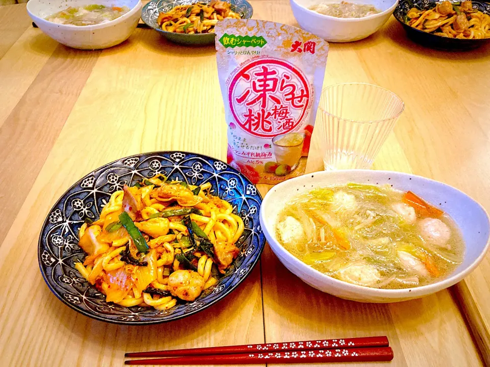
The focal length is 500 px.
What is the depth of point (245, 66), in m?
0.47
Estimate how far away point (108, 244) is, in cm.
45.7
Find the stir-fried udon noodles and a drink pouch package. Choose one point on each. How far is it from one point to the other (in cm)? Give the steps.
Stir-fried udon noodles: at (159, 243), depth ≈ 45.5 cm
Drink pouch package: at (269, 95), depth ≈ 48.3 cm
Gap in the image plane ≈ 17.5 cm
Depth gap = 48.3 − 45.5 = 2.8 cm
Total distance = √(gap in the image plane² + depth gap²) = √(17.5² + 2.8²) = 17.7 cm
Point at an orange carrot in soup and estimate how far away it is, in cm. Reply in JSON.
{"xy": [421, 206], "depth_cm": 45.7}
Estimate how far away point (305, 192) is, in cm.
46.9
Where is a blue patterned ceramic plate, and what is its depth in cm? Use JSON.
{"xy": [99, 195], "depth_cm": 50.3}
